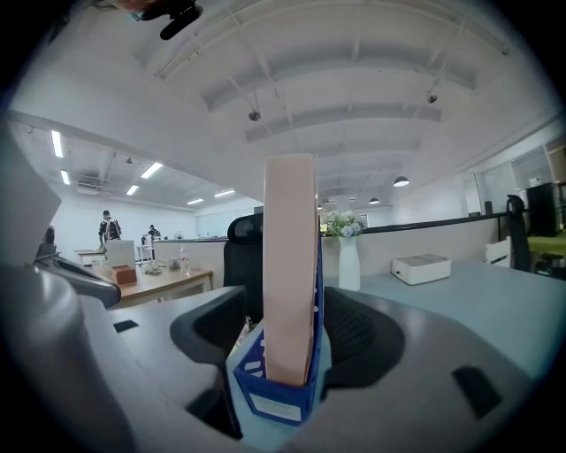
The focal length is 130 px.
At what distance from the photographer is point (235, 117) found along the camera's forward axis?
248.2 centimetres

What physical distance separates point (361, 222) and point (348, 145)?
409.0 centimetres

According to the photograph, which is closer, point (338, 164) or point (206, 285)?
point (206, 285)

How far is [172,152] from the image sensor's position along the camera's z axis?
5.454 feet

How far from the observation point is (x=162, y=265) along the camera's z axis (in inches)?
39.20

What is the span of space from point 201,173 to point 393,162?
5.813 meters

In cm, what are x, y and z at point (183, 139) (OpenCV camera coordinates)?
(-175.7, -149.0, 179.8)

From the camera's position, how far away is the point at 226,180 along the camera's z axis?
305.9 centimetres

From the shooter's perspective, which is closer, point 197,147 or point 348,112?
point 197,147

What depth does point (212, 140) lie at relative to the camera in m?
2.422

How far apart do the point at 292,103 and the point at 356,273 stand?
3.364m

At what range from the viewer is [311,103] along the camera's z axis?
2.321 m

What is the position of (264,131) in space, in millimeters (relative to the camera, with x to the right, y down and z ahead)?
(-489, -2478, 3151)

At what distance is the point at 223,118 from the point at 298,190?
11.842ft

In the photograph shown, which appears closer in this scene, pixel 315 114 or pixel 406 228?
pixel 406 228

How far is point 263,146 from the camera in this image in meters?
3.688

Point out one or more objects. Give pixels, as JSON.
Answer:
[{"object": "white label", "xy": [274, 408]}, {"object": "file holder", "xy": [304, 372]}]

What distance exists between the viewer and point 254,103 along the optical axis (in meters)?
1.757
